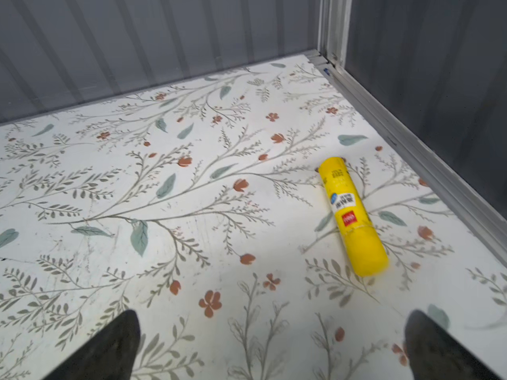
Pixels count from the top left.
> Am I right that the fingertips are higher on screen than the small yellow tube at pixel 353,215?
No.
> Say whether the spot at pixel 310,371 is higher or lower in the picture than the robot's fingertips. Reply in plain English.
The spot at pixel 310,371 is lower in the picture.
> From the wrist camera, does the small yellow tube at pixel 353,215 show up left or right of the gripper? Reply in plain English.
Aligning the TCP with the small yellow tube at pixel 353,215 requires a shift to the right.
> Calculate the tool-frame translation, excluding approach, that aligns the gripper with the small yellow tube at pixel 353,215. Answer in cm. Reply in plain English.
The in-plane displacement from the gripper axis to the small yellow tube at pixel 353,215 amounts to 6 centimeters to the right and 3 centimeters down.
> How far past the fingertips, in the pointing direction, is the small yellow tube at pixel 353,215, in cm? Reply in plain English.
Along the gripper's pointing direction, the small yellow tube at pixel 353,215 lies ahead of the fingertips by 11 centimeters.
